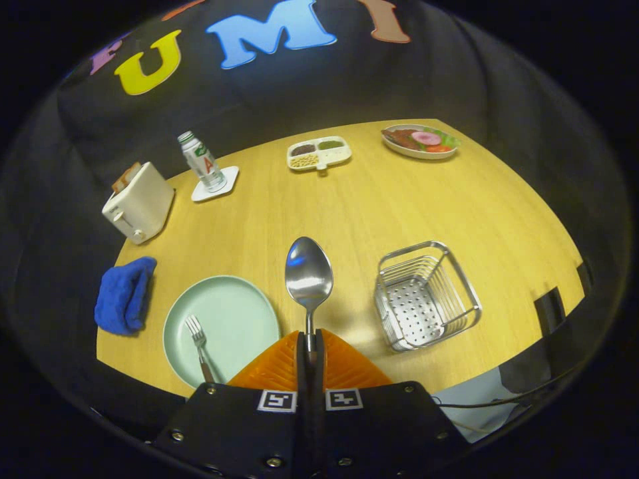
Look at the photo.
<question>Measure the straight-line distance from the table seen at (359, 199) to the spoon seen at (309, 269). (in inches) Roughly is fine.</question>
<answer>Taking depth into account, the table seen at (359, 199) and the spoon seen at (309, 269) are 11 in apart.</answer>
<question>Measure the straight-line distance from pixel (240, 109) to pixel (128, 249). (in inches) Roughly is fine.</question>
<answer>Taking depth into account, pixel (240, 109) and pixel (128, 249) are 24 in apart.</answer>
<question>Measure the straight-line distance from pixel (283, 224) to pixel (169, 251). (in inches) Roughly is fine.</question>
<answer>Taking depth into account, pixel (283, 224) and pixel (169, 251) are 11 in apart.</answer>
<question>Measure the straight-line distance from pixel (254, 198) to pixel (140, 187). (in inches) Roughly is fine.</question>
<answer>Taking depth into account, pixel (254, 198) and pixel (140, 187) are 12 in apart.</answer>
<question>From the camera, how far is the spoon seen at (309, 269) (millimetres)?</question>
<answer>The depth of the spoon seen at (309, 269) is 162 mm.</answer>
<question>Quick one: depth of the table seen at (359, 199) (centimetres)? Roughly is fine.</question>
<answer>The table seen at (359, 199) lies at roughly 41 cm from the camera.</answer>
